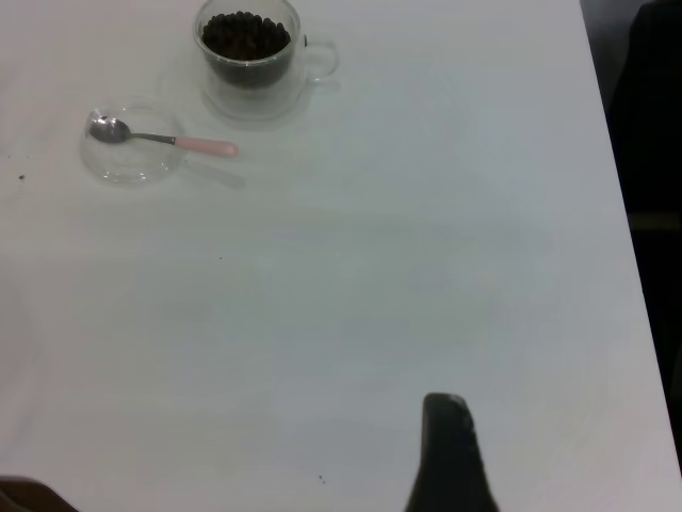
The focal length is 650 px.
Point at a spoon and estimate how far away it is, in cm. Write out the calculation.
Location: (110, 130)
Endpoints: (89, 126), (237, 151)
Size in pixels = √((237 − 89)² + (151 − 126)²) = 150 px
True size ≈ 12.9 cm
Distance = focal length × true size / size in pixels = 650 × 12.9 / 150 = 55.9 cm
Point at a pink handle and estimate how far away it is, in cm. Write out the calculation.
Location: (218, 148)
Endpoints: (175, 142), (238, 151)
Size in pixels = √((238 − 175)² + (151 − 142)²) = 64 px
True size ≈ 5.5 cm
Distance = focal length × true size / size in pixels = 650 × 5.5 / 64 = 55.9 cm
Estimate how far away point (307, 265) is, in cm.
51.6
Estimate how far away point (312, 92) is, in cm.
59.9
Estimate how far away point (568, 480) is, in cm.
44.9
